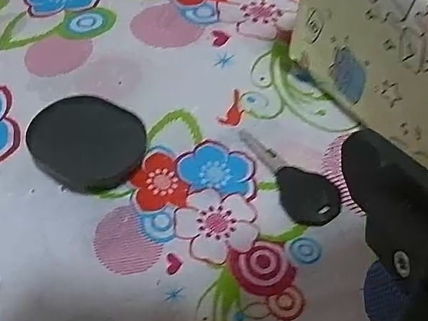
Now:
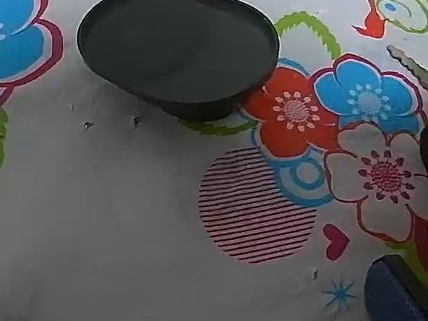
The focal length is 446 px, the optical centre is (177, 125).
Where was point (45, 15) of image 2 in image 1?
[9, 114]
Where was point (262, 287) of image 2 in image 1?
[125, 288]
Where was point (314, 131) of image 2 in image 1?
[172, 194]
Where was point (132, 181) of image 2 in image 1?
[57, 226]
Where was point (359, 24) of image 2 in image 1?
[222, 116]
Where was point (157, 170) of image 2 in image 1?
[72, 220]
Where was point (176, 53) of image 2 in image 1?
[85, 147]
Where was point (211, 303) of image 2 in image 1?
[95, 296]
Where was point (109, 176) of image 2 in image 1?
[43, 223]
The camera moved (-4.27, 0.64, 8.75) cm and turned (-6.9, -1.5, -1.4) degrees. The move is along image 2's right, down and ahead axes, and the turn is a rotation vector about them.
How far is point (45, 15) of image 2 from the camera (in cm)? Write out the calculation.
Same point in image 1: (9, 114)
Lens distortion: too large to triangulate
Depth ≈ 19.3 cm
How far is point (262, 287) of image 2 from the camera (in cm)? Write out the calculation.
Same point in image 1: (125, 288)
Lens distortion: too large to triangulate
Depth ≈ 11.3 cm
